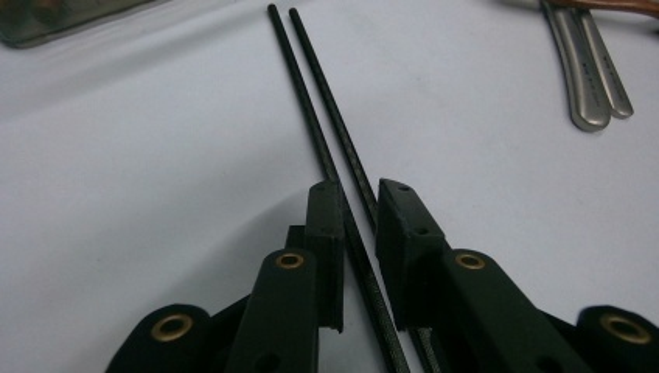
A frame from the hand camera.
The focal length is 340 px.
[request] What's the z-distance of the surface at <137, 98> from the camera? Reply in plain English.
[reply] The depth is 13.5 cm.
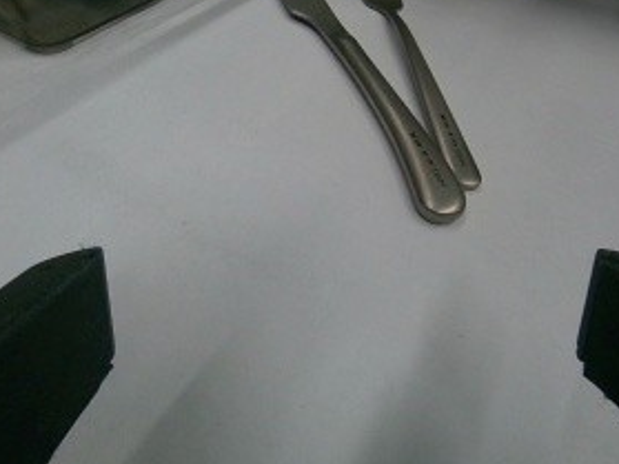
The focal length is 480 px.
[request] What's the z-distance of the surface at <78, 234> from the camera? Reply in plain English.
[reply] The depth is 14.3 cm.
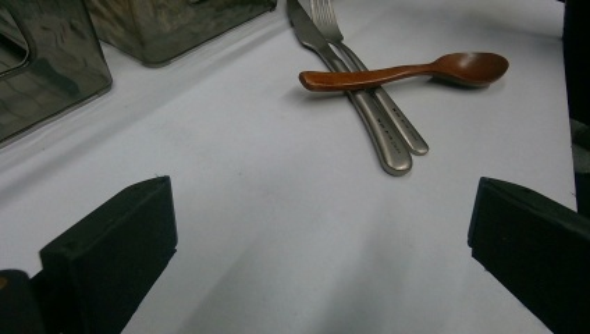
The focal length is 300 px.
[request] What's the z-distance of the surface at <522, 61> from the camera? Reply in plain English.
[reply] The depth is 28.8 cm.
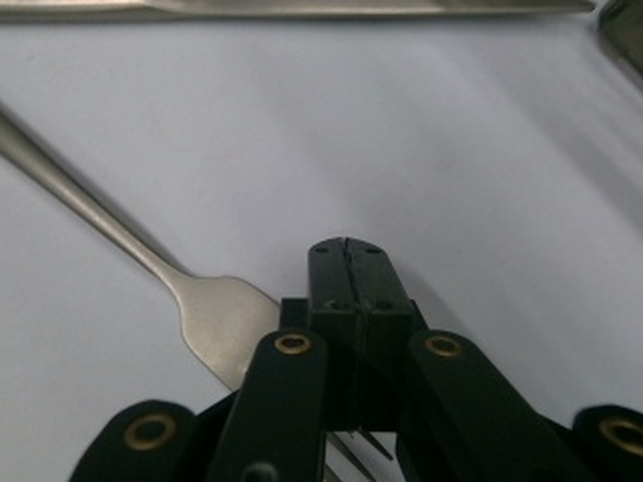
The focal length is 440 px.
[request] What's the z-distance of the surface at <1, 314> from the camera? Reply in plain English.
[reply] The depth is 11.1 cm.
